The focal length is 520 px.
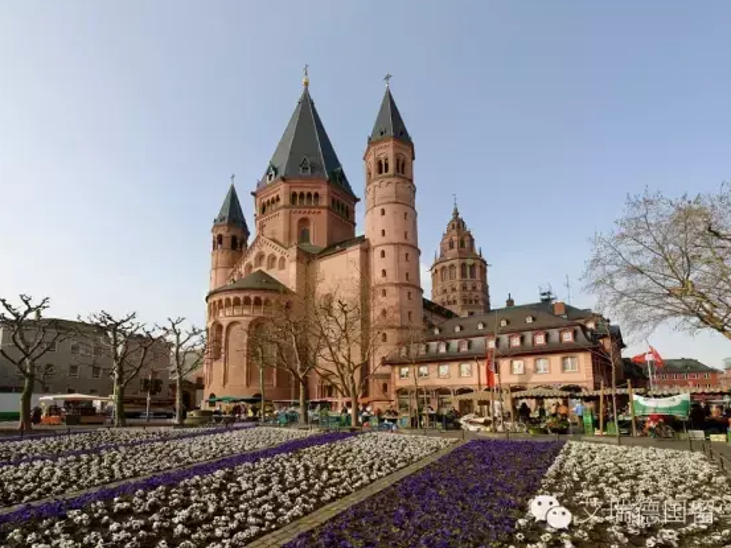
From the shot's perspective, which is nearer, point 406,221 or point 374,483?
point 374,483

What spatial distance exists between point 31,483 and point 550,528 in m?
11.5

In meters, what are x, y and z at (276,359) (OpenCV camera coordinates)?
(-8.67, 8.38, 50.49)

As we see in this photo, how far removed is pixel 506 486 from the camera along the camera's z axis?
40.1 feet

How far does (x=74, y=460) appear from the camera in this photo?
1632 cm

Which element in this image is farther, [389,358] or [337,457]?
[389,358]

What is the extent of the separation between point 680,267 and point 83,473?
84.4ft

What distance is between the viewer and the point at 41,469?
1440cm

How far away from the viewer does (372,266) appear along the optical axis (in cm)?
6158

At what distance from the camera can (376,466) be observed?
15.4m

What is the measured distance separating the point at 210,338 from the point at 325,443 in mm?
46226

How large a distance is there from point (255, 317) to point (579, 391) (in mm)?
37152

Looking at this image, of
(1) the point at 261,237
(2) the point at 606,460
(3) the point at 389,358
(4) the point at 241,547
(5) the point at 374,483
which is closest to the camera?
(4) the point at 241,547

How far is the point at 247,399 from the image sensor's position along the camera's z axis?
2068 inches

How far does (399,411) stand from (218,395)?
24097 millimetres

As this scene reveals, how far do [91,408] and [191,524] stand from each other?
137ft

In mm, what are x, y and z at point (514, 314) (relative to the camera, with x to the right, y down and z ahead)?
(15733, 4319, 55288)

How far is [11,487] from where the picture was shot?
1150 centimetres

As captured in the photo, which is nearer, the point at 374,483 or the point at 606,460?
the point at 374,483

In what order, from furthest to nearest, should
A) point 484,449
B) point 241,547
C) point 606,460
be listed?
point 484,449, point 606,460, point 241,547

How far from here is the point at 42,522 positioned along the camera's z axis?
27.8ft

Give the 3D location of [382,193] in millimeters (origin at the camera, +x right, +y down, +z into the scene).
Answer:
(2042, -9752, 62871)

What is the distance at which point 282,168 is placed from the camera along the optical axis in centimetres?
7771
